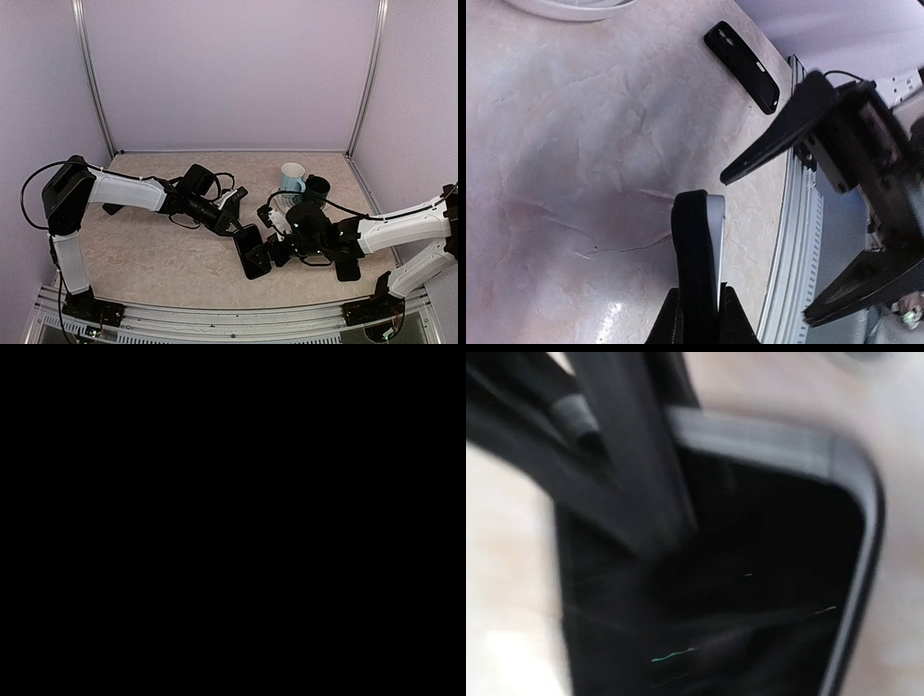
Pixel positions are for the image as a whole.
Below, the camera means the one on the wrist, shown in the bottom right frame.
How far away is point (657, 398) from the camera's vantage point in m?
0.084

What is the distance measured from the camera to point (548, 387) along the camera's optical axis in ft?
0.353

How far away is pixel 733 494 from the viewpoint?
3.73 inches

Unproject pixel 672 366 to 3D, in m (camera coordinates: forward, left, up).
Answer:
(0.089, 0.004, 0.032)

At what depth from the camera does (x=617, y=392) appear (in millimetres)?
77

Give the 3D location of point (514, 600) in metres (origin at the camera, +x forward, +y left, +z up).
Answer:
(0.213, 0.089, -0.038)

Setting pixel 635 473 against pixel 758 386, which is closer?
pixel 635 473

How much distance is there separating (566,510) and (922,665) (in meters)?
0.142

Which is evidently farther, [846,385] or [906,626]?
[846,385]

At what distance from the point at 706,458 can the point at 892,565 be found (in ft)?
0.399

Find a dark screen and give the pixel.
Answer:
[745,607]

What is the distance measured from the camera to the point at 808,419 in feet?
0.682

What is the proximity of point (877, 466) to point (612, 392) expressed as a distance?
0.149 m

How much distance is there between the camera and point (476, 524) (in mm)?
234

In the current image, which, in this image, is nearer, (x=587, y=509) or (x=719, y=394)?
(x=587, y=509)

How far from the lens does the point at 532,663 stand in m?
0.199

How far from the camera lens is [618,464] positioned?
0.287 ft

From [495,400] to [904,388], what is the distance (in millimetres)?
182
